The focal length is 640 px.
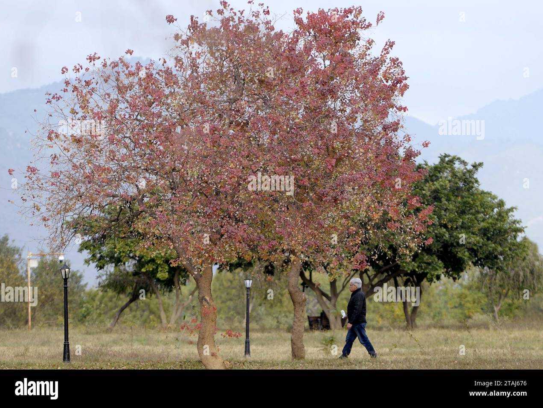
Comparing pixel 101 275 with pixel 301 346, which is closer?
pixel 301 346

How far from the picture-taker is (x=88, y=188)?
16480 millimetres

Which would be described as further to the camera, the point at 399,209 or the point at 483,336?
the point at 483,336

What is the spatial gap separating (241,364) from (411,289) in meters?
25.8

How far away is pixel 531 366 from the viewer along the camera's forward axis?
52.6ft

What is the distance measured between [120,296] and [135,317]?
26.0 feet

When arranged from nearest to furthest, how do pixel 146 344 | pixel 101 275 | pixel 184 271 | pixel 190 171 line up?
1. pixel 190 171
2. pixel 146 344
3. pixel 184 271
4. pixel 101 275

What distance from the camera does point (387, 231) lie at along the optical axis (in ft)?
70.3

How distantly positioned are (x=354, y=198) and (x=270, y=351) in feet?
33.1

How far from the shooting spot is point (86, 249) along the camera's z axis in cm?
3933

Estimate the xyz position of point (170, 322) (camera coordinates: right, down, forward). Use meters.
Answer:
(-6.95, 8.19, 44.49)

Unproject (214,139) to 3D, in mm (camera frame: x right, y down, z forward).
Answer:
(-1409, -1598, 15874)

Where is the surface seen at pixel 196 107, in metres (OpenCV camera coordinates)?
(-1.97, -2.53, 16.97)

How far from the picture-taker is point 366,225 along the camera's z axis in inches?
991

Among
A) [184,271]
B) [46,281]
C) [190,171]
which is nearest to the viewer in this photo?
[190,171]

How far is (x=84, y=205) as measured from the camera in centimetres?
1681

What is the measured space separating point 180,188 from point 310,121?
13.1ft

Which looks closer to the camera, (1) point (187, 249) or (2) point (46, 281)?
(1) point (187, 249)

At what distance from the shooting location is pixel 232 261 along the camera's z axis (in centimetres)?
1734

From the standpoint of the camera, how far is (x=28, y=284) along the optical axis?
4958 cm

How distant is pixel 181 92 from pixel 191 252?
14.5ft

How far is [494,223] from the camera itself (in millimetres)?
37107

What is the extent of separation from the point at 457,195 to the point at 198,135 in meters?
24.0
